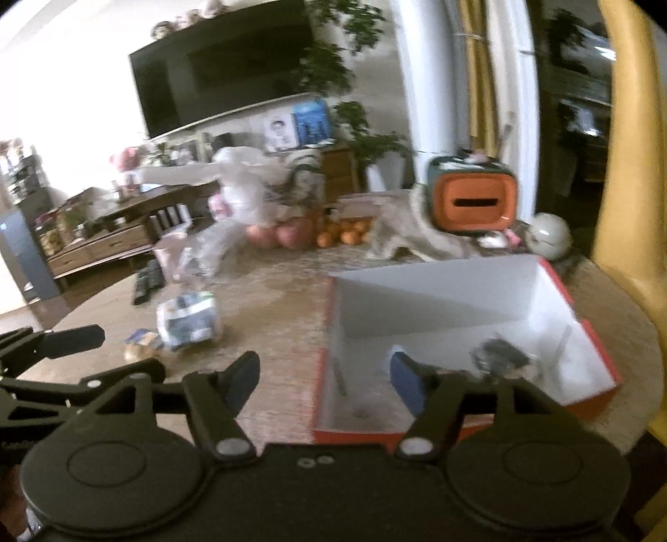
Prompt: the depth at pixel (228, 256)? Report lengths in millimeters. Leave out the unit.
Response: 634

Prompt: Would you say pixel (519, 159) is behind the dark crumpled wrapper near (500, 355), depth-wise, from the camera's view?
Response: yes

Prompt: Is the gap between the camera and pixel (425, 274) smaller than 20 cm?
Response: no

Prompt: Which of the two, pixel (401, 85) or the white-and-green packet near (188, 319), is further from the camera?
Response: pixel (401, 85)

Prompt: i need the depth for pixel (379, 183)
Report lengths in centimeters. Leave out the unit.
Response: 172.9

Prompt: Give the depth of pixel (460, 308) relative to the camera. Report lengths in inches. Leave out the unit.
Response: 15.1

